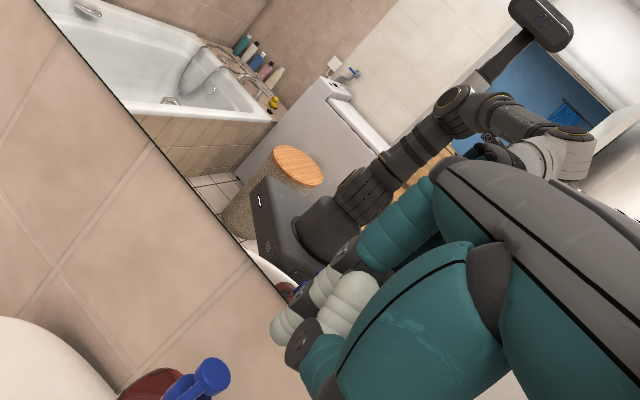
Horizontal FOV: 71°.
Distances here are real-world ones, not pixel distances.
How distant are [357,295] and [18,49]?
1.702 feet

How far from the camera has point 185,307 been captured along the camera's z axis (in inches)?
17.24

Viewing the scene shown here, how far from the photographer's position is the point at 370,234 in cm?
12.8

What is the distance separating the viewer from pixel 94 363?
1.616ft

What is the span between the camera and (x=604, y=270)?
0.197 ft

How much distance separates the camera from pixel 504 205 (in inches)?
3.28

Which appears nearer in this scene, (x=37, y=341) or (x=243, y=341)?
(x=243, y=341)

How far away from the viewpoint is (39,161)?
0.483m

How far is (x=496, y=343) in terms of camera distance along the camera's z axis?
0.072 metres

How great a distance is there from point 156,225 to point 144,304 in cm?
8.6

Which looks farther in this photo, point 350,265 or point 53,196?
point 53,196

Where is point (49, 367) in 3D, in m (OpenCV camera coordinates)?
(-0.272, 0.168, 0.448)

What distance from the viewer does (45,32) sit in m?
0.456

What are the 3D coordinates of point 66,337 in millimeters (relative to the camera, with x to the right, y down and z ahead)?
(-286, 155, 503)

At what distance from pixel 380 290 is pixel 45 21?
1.674 ft

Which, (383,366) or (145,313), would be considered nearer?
(383,366)

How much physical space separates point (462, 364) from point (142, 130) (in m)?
0.406

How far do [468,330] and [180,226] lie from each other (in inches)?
15.31

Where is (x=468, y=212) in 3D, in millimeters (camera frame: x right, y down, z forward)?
(30, 3, 90)

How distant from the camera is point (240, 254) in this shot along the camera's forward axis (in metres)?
0.408

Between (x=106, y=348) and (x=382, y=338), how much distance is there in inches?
19.31

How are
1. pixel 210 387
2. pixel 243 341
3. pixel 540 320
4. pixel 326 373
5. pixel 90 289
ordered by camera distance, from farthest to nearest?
1. pixel 90 289
2. pixel 243 341
3. pixel 210 387
4. pixel 326 373
5. pixel 540 320

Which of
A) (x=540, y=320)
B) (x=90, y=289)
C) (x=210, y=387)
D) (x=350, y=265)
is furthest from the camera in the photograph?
(x=90, y=289)
